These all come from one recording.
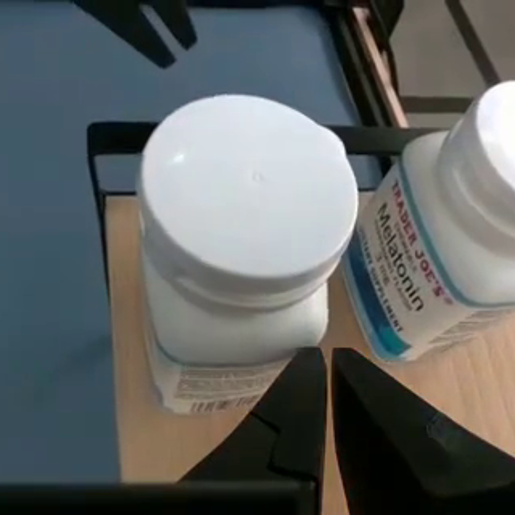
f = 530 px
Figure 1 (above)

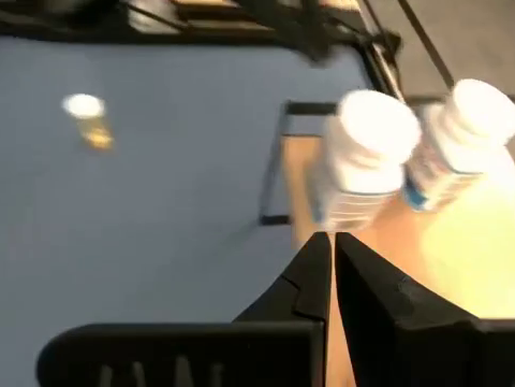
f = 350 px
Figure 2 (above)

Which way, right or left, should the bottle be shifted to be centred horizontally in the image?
Left.
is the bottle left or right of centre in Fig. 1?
Right.
